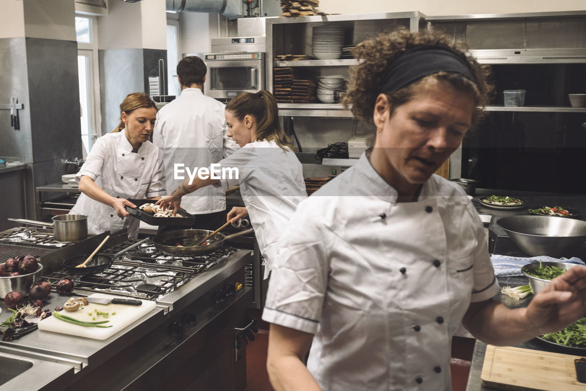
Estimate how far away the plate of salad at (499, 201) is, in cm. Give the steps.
Edges: (478, 200), (526, 204)
Actual span across the line of sight: about 31.7 cm
Apparent span = sqrt((526 - 478)^2 + (204 - 200)^2) = 48 px
Focal length: about 560 px
Distance from the camera = focal length * actual span / apparent span = 560 * 31.7 / 48 = 369.8 cm
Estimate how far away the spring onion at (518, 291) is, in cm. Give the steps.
Edges: (501, 293), (531, 291)
Actual span across the line of sight: about 10.7 cm
Apparent span = sqrt((531 - 501)^2 + (293 - 291)^2) = 30 px
Distance from the camera = focal length * actual span / apparent span = 560 * 10.7 / 30 = 199.7 cm
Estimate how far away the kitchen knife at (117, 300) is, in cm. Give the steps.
Edges: (86, 299), (142, 302)
Actual span across the line of sight: about 20.4 cm
Apparent span = sqrt((142 - 86)^2 + (302 - 299)^2) = 56 px
Distance from the camera = focal length * actual span / apparent span = 560 * 20.4 / 56 = 204.0 cm
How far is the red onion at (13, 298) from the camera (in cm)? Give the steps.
Edges: (3, 299), (24, 299)
Actual span across the line of sight: about 7.3 cm
Apparent span = 24 - 3 = 21 px
Distance from the camera = focal length * actual span / apparent span = 560 * 7.3 / 21 = 194.7 cm
